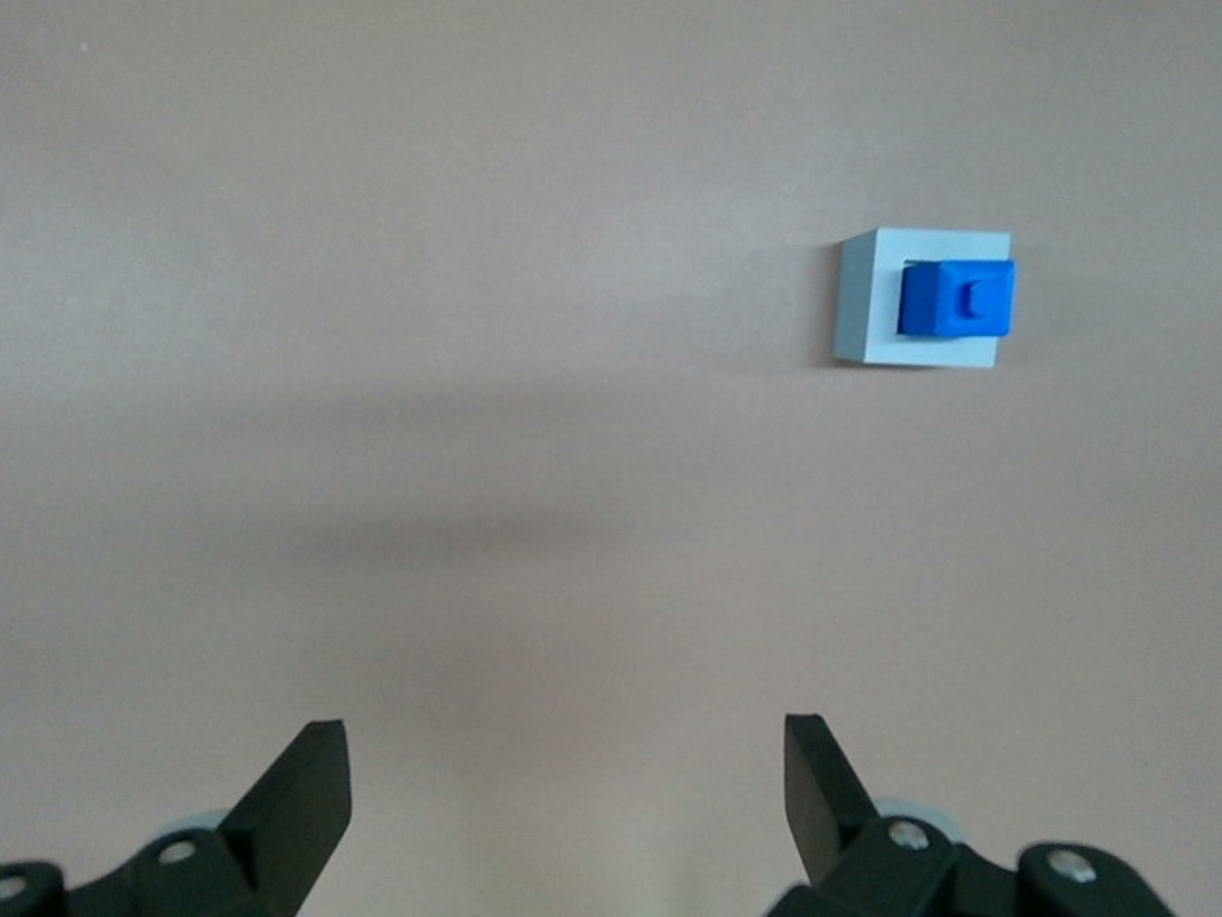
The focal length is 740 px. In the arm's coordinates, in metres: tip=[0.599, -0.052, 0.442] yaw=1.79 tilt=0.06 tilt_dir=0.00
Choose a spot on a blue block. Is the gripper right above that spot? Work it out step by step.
Blue block: pixel (948, 297)
Spot straight below the gripper: (616, 424)
Gap right in the picture: about 0.208 m
Gap up in the picture: about 0.093 m
Picture right, in the arm's axes = (cos(yaw), sin(yaw)) = (cos(1.79), sin(1.79)) = (-0.217, 0.976)
Picture up, in the arm's axes = (-sin(yaw), cos(yaw)) = (-0.976, -0.217)
Move = gap right * picture right + gap up * picture up = 0.208 * (-0.217, 0.976) + 0.093 * (-0.976, -0.217) = (-0.136, 0.183) m
Goal = tip + move = (0.599, -0.052) + (-0.136, 0.183) = (0.463, 0.131) m
Length of the move = sqrt((-0.136)^2 + 0.183^2) = 0.228 m
Lined up (within 0.02 m)? 0.228 >= 0.02, so no
